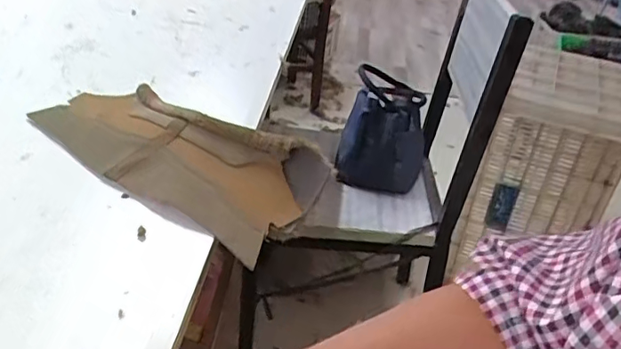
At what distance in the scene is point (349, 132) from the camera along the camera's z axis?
3.649 feet

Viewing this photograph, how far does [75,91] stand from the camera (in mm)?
716

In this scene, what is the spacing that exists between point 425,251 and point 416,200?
12.3 cm

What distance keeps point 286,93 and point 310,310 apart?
46.88 inches

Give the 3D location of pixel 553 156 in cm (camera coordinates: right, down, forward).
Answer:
(55.7, -4.2, 125.8)

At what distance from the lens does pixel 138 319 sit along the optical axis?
16.54 inches

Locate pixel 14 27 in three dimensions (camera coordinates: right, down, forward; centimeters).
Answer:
(-48.3, -24.1, 89.7)

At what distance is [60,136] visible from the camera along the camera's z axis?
2.074ft

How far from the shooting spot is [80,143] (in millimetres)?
619

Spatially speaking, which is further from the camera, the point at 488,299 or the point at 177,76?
the point at 177,76

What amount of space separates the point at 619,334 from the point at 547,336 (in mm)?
54

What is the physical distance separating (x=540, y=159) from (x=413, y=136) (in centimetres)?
36.0

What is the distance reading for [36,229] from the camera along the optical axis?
498 mm

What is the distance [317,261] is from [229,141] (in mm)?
813

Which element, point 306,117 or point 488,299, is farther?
point 306,117

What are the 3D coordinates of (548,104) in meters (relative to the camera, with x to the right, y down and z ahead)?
(0.543, -0.159, 1.253)

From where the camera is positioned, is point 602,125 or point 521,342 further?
point 602,125

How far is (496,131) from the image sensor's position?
121.9 cm

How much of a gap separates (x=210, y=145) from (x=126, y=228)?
12.4 cm

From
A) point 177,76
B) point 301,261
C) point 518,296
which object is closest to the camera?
point 518,296

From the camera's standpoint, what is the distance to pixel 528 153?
49.89 inches

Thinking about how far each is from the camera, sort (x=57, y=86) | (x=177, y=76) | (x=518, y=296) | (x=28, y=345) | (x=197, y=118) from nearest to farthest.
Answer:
(x=518, y=296) < (x=28, y=345) < (x=197, y=118) < (x=57, y=86) < (x=177, y=76)

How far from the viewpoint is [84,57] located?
822 mm
